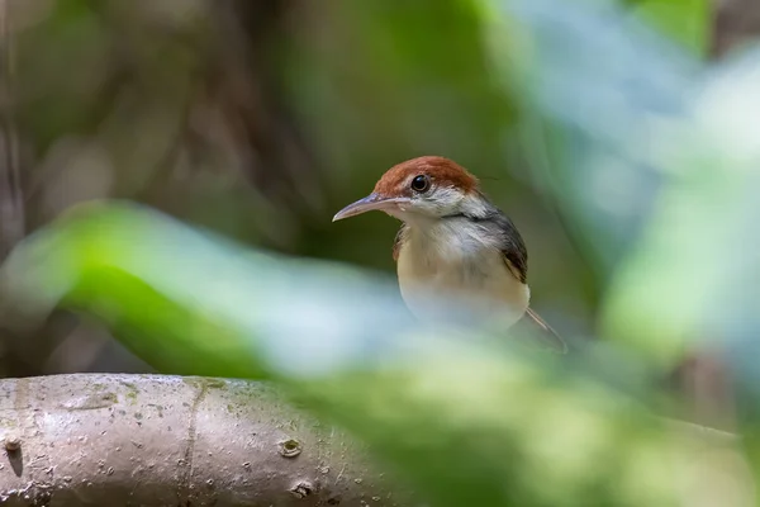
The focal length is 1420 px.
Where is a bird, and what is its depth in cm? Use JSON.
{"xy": [455, 247], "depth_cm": 30.6}
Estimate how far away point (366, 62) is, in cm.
43.2
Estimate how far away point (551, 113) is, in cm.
20.7
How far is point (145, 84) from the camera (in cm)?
42.2
